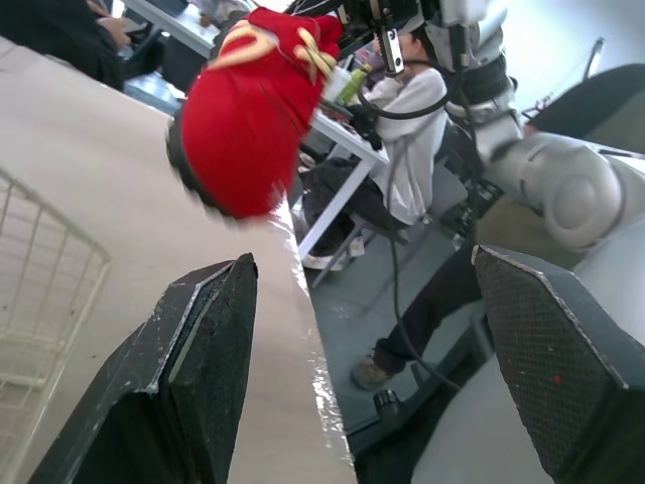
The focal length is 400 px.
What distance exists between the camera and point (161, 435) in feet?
0.194

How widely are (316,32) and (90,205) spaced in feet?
0.923

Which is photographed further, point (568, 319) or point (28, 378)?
point (28, 378)

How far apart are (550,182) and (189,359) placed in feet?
1.192

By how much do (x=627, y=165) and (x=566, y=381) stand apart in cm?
30.8

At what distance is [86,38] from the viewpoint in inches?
33.51

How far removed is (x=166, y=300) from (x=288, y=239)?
0.448 meters

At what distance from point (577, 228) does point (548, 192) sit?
0.138 feet

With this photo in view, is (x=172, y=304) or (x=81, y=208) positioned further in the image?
(x=81, y=208)

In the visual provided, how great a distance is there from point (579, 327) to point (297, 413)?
0.972 feet

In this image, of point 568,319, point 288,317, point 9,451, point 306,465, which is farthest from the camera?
point 288,317

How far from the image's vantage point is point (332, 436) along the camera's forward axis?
32.4 cm

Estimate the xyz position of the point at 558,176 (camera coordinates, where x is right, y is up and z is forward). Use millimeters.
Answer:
(199, 53, 338)

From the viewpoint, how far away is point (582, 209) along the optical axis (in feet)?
1.032

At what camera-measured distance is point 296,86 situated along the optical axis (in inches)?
7.47

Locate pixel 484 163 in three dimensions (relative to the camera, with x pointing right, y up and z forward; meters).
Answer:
(0.158, 0.075, 0.396)

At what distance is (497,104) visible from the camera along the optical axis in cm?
35.6

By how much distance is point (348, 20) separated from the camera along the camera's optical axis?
0.247m

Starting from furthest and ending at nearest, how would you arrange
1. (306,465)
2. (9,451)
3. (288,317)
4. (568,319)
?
(288,317) > (306,465) > (9,451) > (568,319)

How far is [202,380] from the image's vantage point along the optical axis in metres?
0.063

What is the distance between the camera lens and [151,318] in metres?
0.068

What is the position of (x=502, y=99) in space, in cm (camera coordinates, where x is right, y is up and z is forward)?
(15.8, 12.5, 35.3)
